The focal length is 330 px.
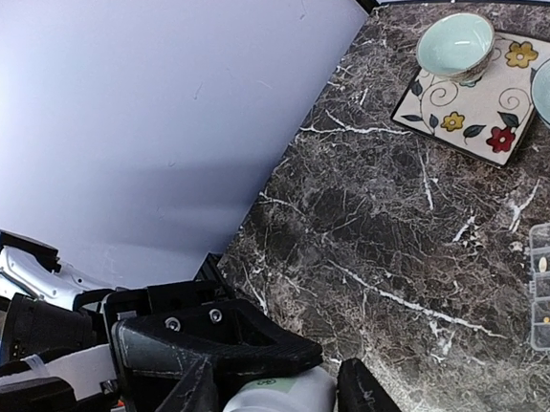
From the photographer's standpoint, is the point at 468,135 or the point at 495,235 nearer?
the point at 495,235

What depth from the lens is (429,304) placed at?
0.344 metres

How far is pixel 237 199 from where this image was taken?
73.7cm

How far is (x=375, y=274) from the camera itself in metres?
0.417

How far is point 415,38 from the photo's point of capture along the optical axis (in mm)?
510

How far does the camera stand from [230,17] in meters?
0.575

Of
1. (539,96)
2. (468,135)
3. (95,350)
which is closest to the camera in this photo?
(95,350)

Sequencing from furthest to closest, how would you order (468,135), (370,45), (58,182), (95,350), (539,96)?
(370,45) → (58,182) → (468,135) → (539,96) → (95,350)

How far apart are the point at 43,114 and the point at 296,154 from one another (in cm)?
50.1

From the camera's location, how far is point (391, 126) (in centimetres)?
48.8

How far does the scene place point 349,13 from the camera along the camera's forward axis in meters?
0.684

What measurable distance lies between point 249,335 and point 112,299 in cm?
6.7

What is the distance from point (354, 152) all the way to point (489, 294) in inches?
12.46

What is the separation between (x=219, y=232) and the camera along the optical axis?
2.457ft

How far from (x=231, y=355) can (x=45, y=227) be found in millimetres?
651

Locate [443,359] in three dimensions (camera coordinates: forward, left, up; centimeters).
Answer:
(30.2, -18.6, -17.0)

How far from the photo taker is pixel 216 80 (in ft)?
2.014

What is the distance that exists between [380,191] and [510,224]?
0.653 ft

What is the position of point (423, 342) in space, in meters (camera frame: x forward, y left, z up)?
(0.330, -0.171, -0.158)

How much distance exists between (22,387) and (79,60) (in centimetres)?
57.8

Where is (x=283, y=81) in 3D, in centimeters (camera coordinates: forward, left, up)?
(67.7, -1.8, 26.9)

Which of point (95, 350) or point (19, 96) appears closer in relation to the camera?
point (95, 350)

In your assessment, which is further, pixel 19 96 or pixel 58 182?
pixel 58 182
